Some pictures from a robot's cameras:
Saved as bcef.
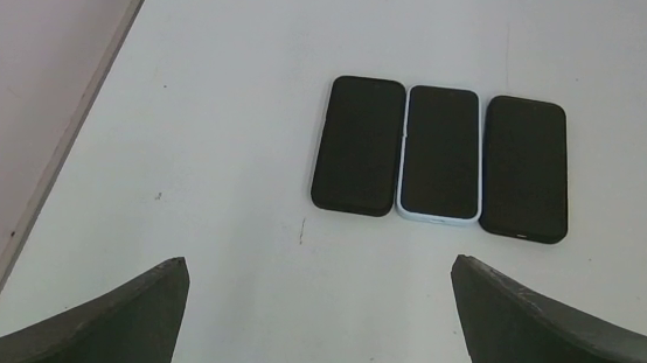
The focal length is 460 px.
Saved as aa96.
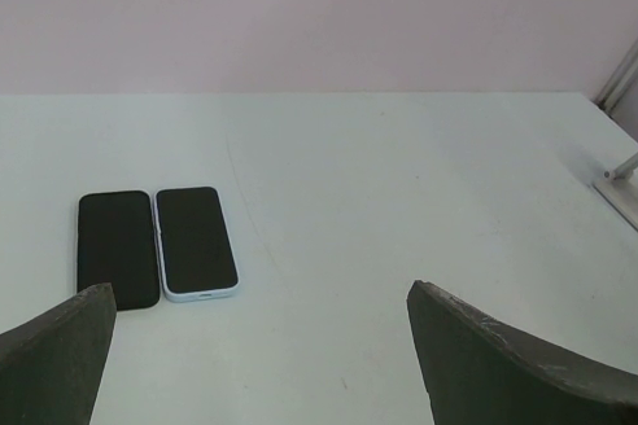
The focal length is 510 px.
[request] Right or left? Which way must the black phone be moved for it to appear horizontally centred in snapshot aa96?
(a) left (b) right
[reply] b
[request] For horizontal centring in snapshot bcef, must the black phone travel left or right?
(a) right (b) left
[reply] b
